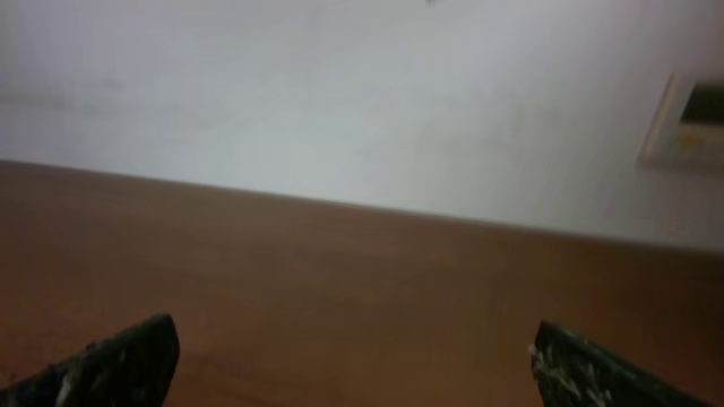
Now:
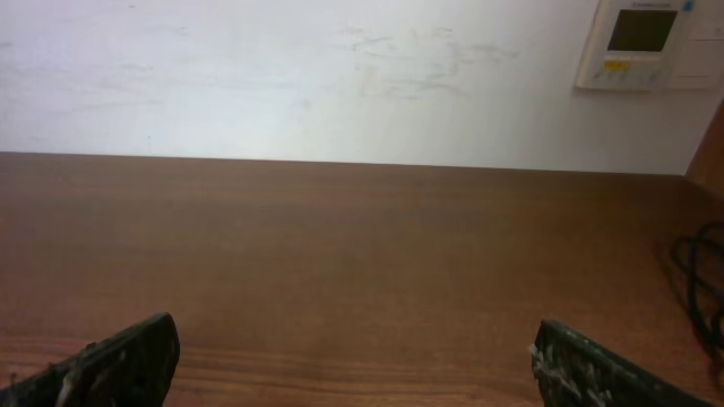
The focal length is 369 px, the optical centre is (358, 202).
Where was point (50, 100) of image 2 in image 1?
[147, 131]
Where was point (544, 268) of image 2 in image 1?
hidden
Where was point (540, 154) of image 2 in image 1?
[601, 221]
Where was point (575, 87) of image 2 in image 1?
[641, 158]
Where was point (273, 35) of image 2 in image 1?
[347, 89]
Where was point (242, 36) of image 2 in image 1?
[319, 89]
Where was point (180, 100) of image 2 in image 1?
[256, 140]
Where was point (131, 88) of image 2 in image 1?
[216, 126]
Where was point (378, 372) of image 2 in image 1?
out of view
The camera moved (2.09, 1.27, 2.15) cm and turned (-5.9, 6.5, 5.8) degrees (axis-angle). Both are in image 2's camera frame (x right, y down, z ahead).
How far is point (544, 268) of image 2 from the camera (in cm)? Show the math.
Match in image 1: hidden, so can't triangulate
Estimated depth ≈ 39.6 cm
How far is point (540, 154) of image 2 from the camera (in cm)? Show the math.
Match in image 1: (601, 221)
Lens distortion: small
Corrected for the turn = (601, 221) rotated by (5.9, -6.5, -5.8) degrees = (544, 162)
Disparity in y = 162 - 154 = 8 px, too small to triangulate
Estimated depth ≈ 62.5 cm
